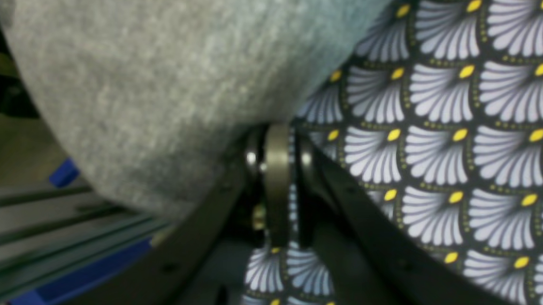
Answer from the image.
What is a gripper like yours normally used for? It is used for grasping, holding and moving objects.
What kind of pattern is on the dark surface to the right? White fan shapes with yellow dots
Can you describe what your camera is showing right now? A close-up of grey fabric lying beside a dark patterned surface, with the dark, blurry tips of my gripper near the middle and bottom.
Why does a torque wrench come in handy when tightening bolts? It lets you tighten a bolt to a set torque, so it is neither too loose nor too tight.
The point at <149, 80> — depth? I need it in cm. about 8.4 centimetres
